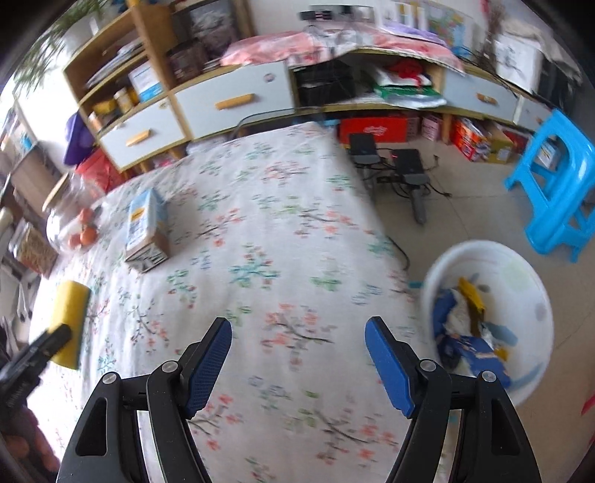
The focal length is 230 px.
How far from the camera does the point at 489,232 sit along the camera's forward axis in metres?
0.54

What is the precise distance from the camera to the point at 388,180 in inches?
24.16

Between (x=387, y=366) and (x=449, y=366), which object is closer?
(x=387, y=366)

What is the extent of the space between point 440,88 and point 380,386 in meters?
0.94

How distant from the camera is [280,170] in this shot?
282 mm

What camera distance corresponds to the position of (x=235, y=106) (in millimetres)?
587

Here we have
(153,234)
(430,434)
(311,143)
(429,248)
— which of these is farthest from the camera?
(429,248)

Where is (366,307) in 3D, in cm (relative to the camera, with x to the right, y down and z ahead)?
(5.5, 3.7, 17.8)

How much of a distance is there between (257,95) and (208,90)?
159 millimetres

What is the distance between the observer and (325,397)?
14.6cm

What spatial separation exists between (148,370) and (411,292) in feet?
0.86

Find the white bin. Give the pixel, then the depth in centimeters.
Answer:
[491, 320], 25.3 centimeters

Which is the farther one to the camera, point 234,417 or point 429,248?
point 429,248

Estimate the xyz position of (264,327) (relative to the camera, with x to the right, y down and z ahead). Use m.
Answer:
(-0.029, 0.055, 0.183)

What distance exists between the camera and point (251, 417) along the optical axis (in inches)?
5.70

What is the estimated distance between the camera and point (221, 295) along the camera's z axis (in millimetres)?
205

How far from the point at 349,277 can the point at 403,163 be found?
52.5 centimetres

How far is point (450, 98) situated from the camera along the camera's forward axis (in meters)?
0.55
